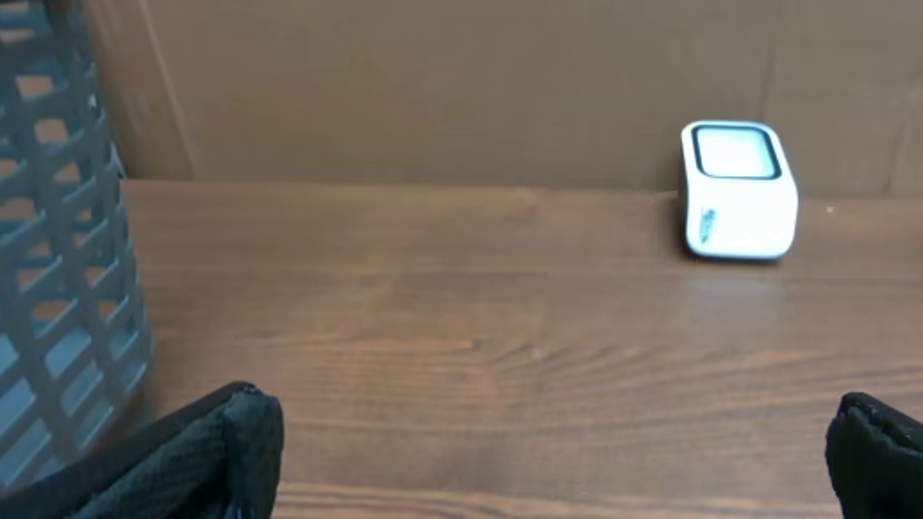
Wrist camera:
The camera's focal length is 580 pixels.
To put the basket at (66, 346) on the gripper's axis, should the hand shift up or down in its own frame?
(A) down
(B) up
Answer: A
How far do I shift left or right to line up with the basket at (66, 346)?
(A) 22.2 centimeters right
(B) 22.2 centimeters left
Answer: B
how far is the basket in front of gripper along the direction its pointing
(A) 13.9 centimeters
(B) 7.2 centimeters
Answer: A
